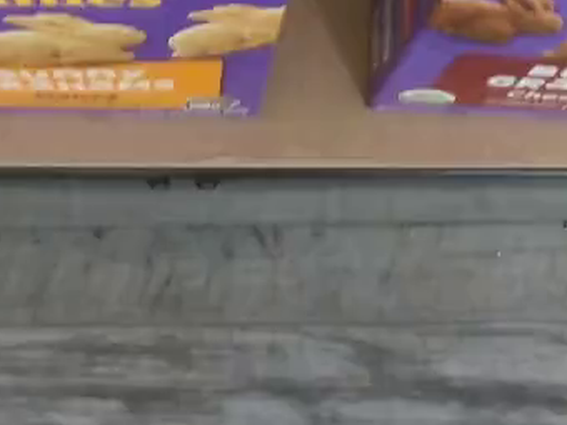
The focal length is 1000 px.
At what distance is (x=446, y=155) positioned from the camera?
0.421m

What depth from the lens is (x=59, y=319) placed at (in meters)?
0.462

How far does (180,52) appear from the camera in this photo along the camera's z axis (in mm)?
320

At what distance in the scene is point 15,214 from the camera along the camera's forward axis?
468 millimetres

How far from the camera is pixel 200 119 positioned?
1.357ft

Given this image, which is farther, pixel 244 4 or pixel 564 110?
pixel 564 110

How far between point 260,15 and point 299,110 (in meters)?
0.128

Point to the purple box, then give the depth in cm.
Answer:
(564, 20), 30.5 cm

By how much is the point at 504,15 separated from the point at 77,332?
25.2 cm

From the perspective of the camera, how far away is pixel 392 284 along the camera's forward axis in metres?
0.478

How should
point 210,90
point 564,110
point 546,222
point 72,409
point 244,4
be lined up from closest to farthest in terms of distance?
point 244,4, point 210,90, point 564,110, point 72,409, point 546,222

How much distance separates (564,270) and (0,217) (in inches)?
10.50

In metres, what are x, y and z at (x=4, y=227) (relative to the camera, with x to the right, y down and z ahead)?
(-0.132, 0.007, 0.466)

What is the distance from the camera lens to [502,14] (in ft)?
0.995

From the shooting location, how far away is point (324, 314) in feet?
1.552

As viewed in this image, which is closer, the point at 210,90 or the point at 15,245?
the point at 210,90

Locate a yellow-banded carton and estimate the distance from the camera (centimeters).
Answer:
(55,4), 27.2 centimeters

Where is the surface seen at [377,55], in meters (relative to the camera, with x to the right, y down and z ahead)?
(0.037, -0.061, 0.405)

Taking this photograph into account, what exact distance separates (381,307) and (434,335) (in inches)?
1.10
